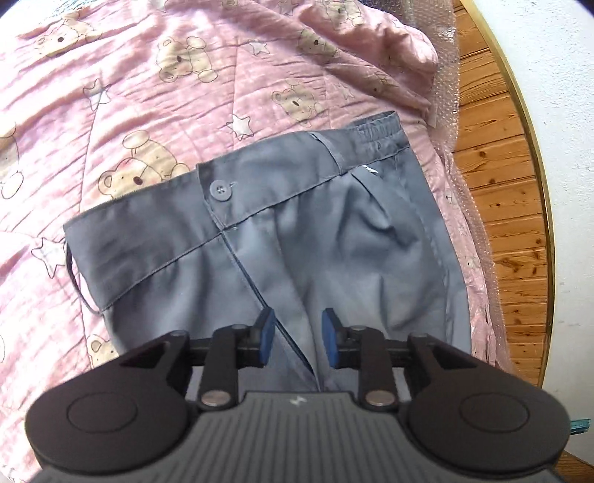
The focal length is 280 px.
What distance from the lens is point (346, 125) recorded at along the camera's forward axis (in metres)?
0.309

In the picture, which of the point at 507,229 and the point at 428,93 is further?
the point at 507,229

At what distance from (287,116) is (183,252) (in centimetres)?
17.5

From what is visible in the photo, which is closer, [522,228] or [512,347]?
[522,228]

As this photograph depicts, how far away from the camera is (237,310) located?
0.182 meters

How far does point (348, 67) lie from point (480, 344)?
2.465 feet

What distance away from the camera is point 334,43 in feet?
0.998

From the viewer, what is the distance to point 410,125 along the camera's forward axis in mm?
430

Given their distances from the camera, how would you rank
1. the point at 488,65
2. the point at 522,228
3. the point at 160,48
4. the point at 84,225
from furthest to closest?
the point at 522,228 > the point at 488,65 > the point at 160,48 > the point at 84,225

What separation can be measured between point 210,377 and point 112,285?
0.347ft

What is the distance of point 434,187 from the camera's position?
0.461 metres

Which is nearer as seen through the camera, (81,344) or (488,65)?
(81,344)

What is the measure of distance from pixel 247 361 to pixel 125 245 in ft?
0.349

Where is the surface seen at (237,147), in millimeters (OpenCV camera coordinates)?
(-53, -90, 218)

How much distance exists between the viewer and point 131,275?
0.141 metres

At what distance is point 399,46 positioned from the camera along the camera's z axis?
31.2 cm

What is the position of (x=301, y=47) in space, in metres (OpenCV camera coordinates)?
(0.002, -0.251, 0.269)

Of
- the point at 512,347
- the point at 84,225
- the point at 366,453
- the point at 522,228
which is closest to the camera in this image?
the point at 366,453

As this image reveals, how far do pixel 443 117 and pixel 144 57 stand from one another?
1.633ft

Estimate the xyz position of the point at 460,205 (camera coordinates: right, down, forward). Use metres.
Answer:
(0.342, -0.105, 0.516)

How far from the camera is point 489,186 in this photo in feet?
1.605

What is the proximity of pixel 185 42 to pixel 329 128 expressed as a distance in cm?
18.5

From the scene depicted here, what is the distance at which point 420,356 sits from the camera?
0.260ft
